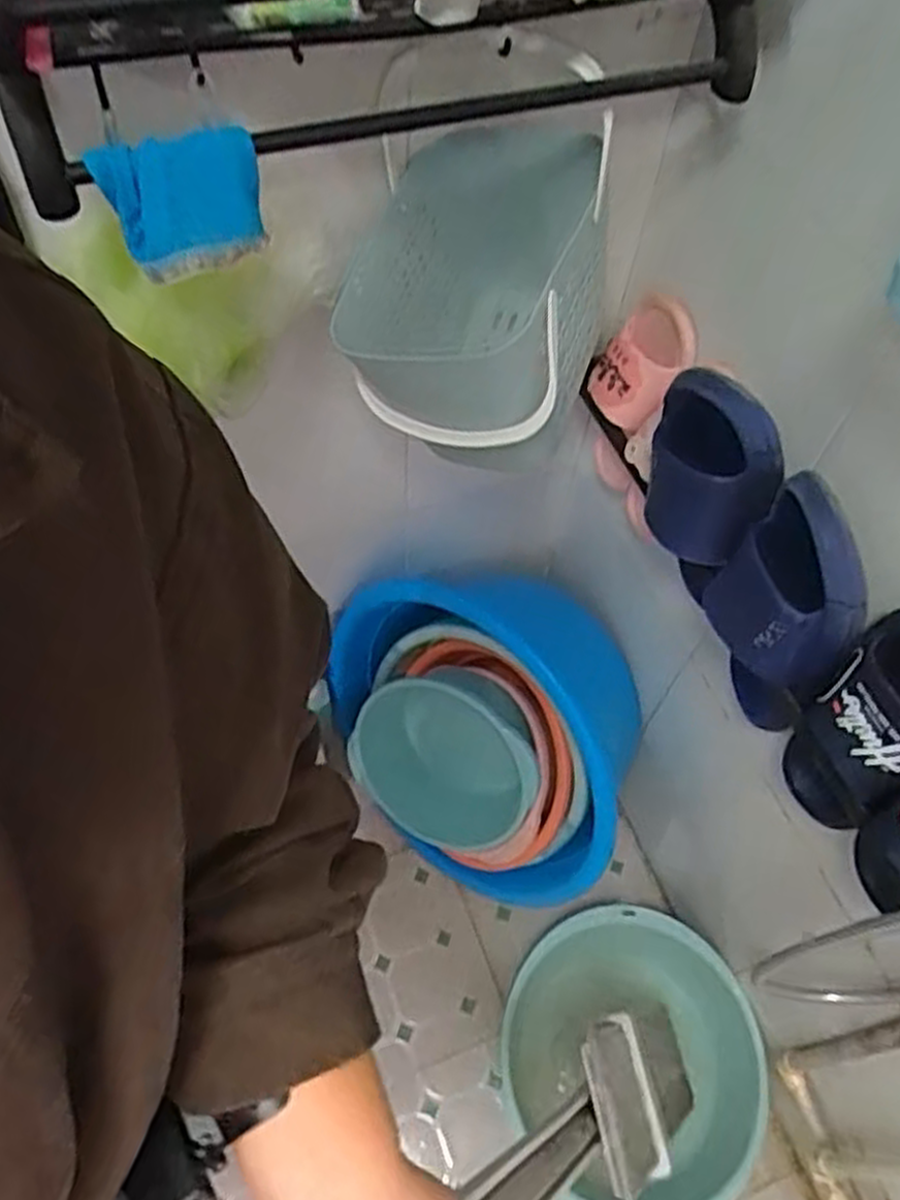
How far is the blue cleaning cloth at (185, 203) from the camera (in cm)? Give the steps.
Edge pixels: (90, 178), (255, 148)
Real span ≈ 9.9 cm
Span in the image = √((255 − 90)² + (178 − 148)²) = 168 px
Focal length ≈ 820 px
Distance from the camera = focal length × real span / span in the image = 820 × 9.9 / 168 = 48.3 cm
